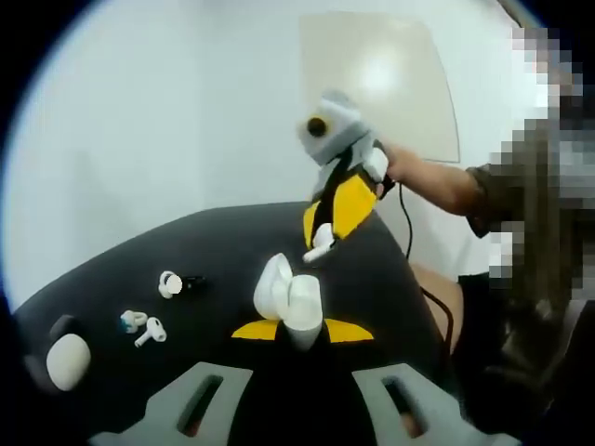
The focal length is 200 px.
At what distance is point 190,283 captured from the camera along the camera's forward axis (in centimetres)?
17.3

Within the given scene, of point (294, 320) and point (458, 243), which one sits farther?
point (458, 243)

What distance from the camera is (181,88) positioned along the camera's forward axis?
21.59 inches

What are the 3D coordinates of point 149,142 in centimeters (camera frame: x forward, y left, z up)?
(47.7, 53.6, 29.8)

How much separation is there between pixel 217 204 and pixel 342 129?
733 mm

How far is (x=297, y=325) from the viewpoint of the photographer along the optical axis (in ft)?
0.295

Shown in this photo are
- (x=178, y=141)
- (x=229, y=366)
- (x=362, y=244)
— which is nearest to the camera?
(x=229, y=366)

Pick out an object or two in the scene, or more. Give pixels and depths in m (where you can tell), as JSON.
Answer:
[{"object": "white earphone", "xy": [320, 243], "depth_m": 0.132}, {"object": "black table", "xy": [112, 269]}, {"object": "closed case", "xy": [69, 360]}, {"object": "open white charging case", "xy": [288, 295], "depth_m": 0.109}]

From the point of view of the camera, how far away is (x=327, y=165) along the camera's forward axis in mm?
227

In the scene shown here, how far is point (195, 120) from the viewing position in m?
0.676

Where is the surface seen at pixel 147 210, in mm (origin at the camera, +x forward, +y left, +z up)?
(509, 528, 61)

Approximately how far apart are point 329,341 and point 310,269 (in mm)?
130

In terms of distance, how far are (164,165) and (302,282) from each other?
725 mm

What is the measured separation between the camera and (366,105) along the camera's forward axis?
1.864 ft

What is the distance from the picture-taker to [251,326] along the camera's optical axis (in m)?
0.092

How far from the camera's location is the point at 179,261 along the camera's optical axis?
25.7 centimetres

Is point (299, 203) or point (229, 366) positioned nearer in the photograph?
point (229, 366)

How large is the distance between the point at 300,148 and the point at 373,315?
64.3 cm
